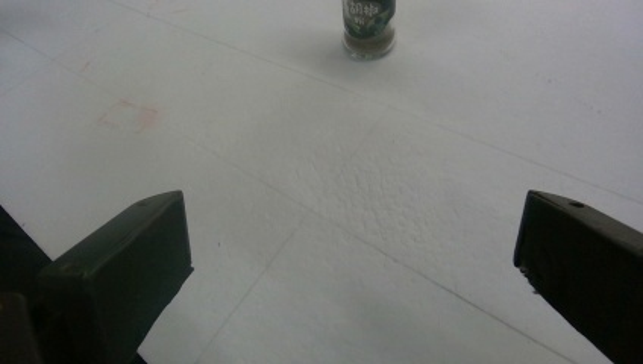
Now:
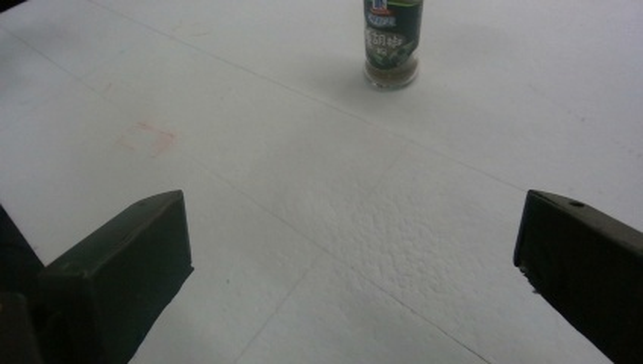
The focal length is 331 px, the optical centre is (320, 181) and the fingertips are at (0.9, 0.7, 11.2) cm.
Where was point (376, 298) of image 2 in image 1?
[361, 250]
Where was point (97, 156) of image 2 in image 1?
[80, 135]
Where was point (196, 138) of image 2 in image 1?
[180, 113]
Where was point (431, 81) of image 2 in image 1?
[408, 49]
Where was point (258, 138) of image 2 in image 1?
[241, 110]
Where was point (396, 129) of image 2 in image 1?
[375, 96]
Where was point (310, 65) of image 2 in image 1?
[289, 39]
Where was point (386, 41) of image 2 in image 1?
[362, 9]
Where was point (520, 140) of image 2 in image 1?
[492, 102]
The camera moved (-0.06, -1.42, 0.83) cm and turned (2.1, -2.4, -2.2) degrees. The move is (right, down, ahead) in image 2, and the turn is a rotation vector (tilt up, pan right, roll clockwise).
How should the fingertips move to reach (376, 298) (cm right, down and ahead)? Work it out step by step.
Match in image 1: (361, 250)
Lens distortion: small
Corrected for the turn = (361, 250) rotated by (-2.1, 2.4, 2.2) degrees = (373, 265)
Shift in y = 265 - 298 = -33 px
Pixels from centre = 265 - 181 = 84 px
Depth = (focal length * move down - pixels from centre * move ahead) / shift = (331 * (-1.42) - 84 * 0.83) / (-33) = (-470.02 - 69.72) / (-33) = -539.74 / (-33) = 16.4 cm
Right of the camera = (x - centre x) * depth / focal length = (376 - 320) * 16.4 / 331 = 2.8 cm
Down from the camera = (y - centre y) * depth / focal length = (298 - 181) * 16.4 / 331 = 5.8 cm
From the fingertips = (right, down, depth) - fingertips = (2.8, 5.8, 16.4) - (0.9, 0.7, 11.2) = (1.9, 5.1, 5.2) cm
Between the fingers? no
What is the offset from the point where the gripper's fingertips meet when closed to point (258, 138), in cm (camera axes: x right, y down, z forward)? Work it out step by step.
Match in image 1: (241, 110)
Lens distortion: small
Corrected for the turn = (241, 110) rotated by (-2.1, 2.4, 2.2) degrees = (259, 121)
Shift in y = 121 - 138 = -17 px
Pixels from centre = 121 - 181 = -60 px
Depth = (focal length * move down - pixels from centre * move ahead) / shift = (331 * (-1.42) - (-60) * 0.83) / (-17) = (-470.02 - (-49.8)) / (-17) = -420.22 / (-17) = 24.7 cm
Right of the camera = (x - centre x) * depth / focal length = (258 - 320) * 24.7 / 331 = -4.6 cm
Down from the camera = (y - centre y) * depth / focal length = (138 - 181) * 24.7 / 331 = -3.2 cm
From the fingertips = (right, down, depth) - fingertips = (-4.6, -3.2, 24.7) - (0.9, 0.7, 11.2) = (-5.5, -3.9, 13.5) cm
Between the fingers? no
